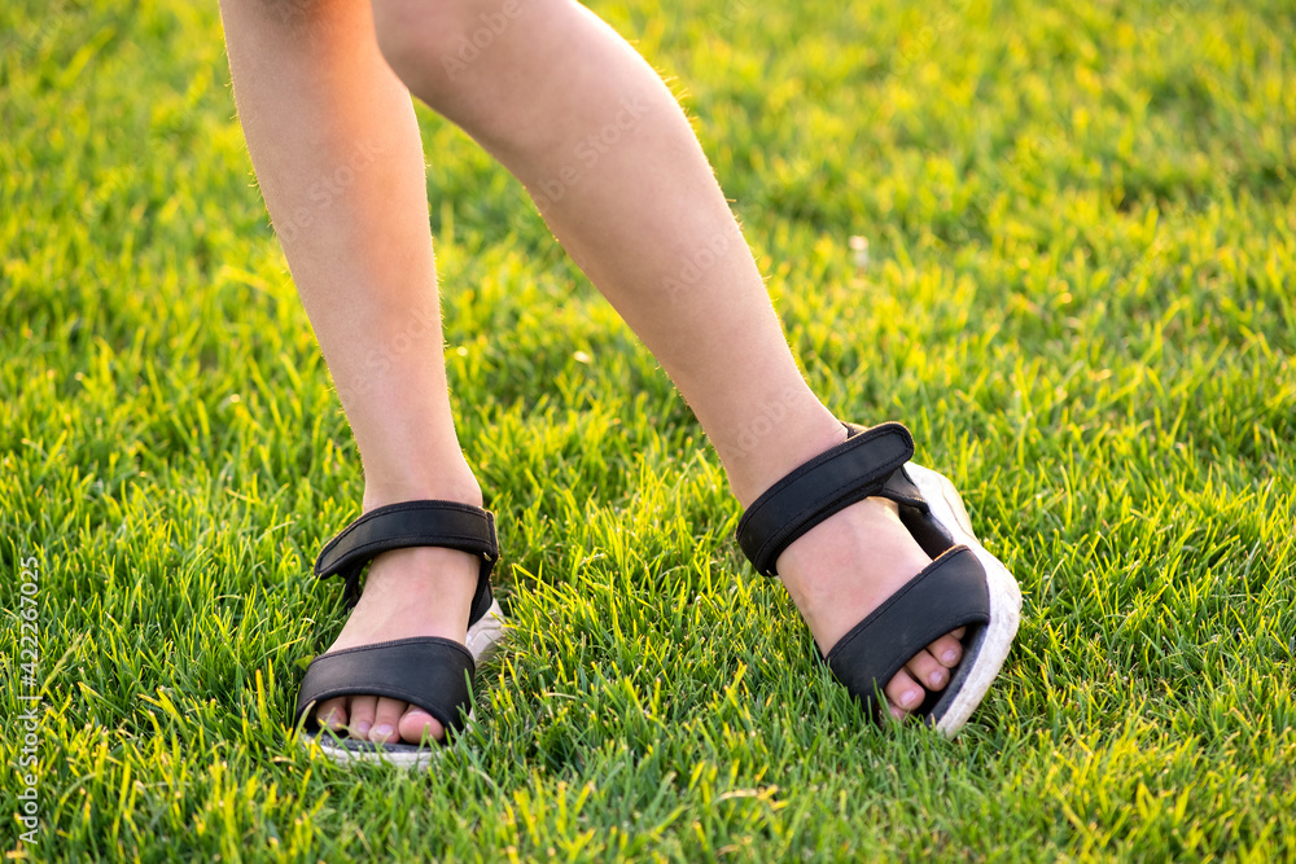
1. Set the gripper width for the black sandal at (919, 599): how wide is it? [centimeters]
9.0 centimetres
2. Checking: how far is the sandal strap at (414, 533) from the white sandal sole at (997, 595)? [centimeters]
27.2 centimetres
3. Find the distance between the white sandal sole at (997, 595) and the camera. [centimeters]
65.1 centimetres
